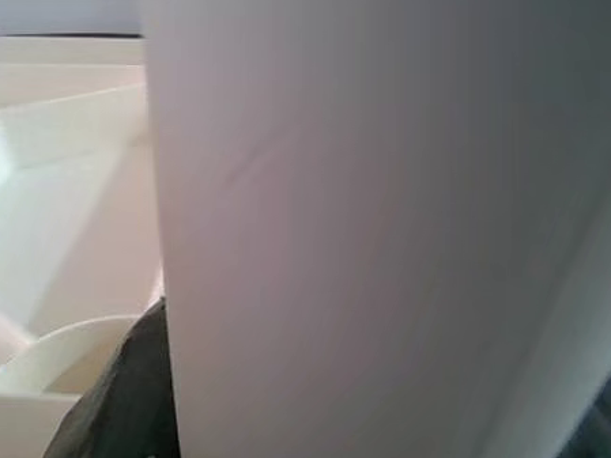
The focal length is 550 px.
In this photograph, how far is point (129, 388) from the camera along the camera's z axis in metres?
0.062

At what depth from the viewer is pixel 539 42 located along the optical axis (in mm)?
42

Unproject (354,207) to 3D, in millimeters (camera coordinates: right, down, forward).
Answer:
(4, -2, 49)

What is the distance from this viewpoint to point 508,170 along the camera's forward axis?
0.152ft

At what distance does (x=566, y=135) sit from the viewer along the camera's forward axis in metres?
0.045

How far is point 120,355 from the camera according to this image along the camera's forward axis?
6.8 centimetres

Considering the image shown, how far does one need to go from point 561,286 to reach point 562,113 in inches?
0.64

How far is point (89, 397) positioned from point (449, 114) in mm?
52

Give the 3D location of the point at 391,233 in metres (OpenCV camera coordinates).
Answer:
(0.007, 0.000, 0.049)

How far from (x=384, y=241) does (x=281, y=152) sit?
12 mm

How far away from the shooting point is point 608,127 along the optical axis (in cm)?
4.5

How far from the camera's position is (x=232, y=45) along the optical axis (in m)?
0.050

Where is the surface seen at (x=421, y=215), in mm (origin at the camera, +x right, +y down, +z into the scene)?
(10, -1, 48)

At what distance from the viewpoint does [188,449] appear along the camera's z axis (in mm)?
58

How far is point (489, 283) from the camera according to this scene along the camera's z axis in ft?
0.166
